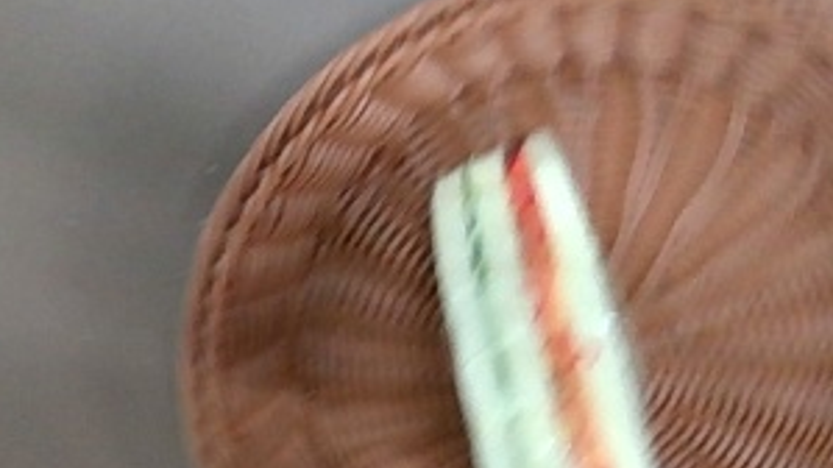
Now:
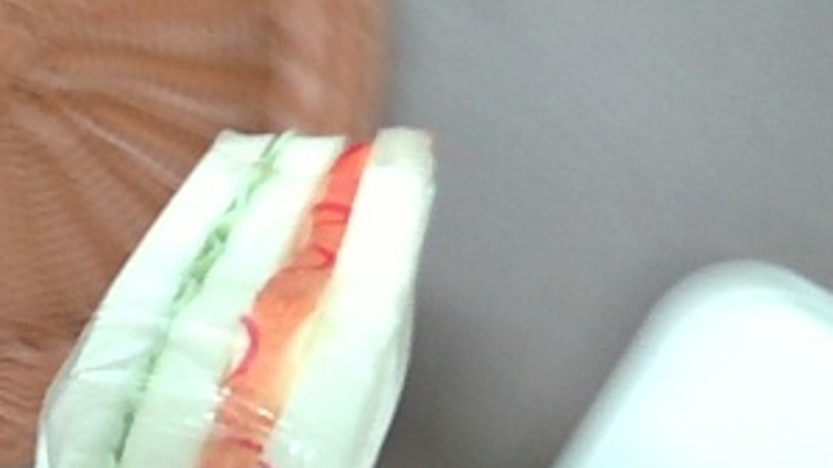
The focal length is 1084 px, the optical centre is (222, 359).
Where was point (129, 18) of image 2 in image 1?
[721, 325]
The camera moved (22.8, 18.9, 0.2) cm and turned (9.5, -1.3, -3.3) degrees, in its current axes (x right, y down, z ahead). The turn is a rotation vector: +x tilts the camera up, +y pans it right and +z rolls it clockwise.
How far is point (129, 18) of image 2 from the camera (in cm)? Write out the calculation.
In image 1: (721, 325)
Lens distortion: small
Corrected for the turn = (721, 325) rotated by (-9.5, 1.3, 3.3) degrees = (753, 536)
Disparity in x = 753 - 129 = 624 px
Pixels from centre = 753 - 222 = 531 px
Depth = (focal length * move right - pixels from centre * move ahead) / disparity = (1084 * 22.8 - 531 * 0.2) / 624 = (24715.2 - 106.2) / 624 = 24609 / 624 = 39.4 cm
